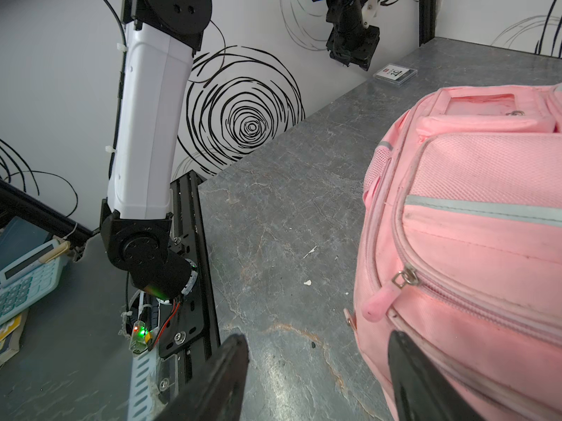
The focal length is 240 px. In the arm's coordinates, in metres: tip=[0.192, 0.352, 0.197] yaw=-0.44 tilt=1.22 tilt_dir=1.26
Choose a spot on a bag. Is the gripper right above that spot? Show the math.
Bag: at (510, 260)
Going straight down, the gripper lands at: (376, 396)
Error right in the picture: about 0.098 m
Error up in the picture: about 0.038 m
Picture right, in the arm's axes = (cos(yaw), sin(yaw)) = (cos(-0.44), sin(-0.44)) = (0.905, -0.426)
Picture up, in the arm's axes = (-sin(yaw), cos(yaw)) = (0.426, 0.905)
Move = error right * picture right + error up * picture up = 0.098 * (0.905, -0.426) + 0.038 * (0.426, 0.905) = (0.105, -0.007) m
New position = tip + move = (0.192, 0.352) + (0.105, -0.007) = (0.297, 0.345) m
Distance to move = sqrt(0.105^2 + (-0.007)^2) = 0.105 m
Lined up (within 0.02 m)? 0.105 >= 0.02, so no
